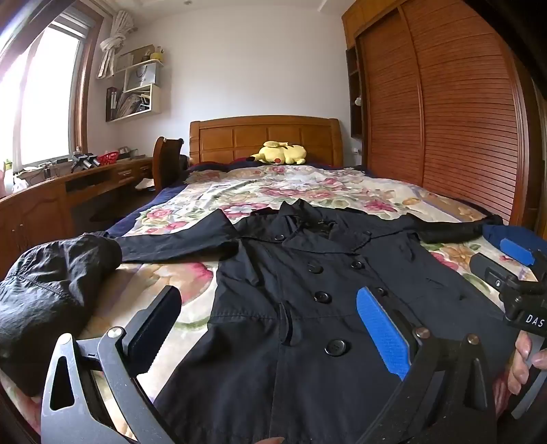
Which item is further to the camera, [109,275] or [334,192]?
[334,192]

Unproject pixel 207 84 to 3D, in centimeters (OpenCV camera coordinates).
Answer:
(-56.4, -134.8, 156.5)

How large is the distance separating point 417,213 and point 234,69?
1.898m

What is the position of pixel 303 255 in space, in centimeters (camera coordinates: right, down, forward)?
(6.6, 4.9, 39.0)

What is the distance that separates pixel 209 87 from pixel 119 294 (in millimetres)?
1947

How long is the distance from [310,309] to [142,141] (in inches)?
85.14

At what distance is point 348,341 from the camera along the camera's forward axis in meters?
0.196

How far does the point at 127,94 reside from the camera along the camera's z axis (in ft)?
4.361

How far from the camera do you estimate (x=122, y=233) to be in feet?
1.734

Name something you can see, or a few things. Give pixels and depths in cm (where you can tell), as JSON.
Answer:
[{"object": "desk", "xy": [68, 184]}, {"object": "dark navy double-breasted coat", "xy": [308, 307], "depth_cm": 25.7}, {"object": "crumpled dark garment", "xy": [44, 283]}, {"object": "wardrobe", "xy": [444, 120]}, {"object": "floral bedspread", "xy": [308, 191]}, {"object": "yellow plush toy", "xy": [279, 152], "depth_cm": 157.8}]

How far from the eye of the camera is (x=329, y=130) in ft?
5.759

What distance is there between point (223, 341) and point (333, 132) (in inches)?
77.99

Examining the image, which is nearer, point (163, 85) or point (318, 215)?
point (318, 215)

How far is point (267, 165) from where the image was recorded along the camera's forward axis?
1.547m

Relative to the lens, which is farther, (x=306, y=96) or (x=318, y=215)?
(x=306, y=96)

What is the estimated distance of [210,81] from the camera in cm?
155.8

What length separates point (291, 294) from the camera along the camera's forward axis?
286 millimetres

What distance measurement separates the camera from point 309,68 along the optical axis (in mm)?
1569
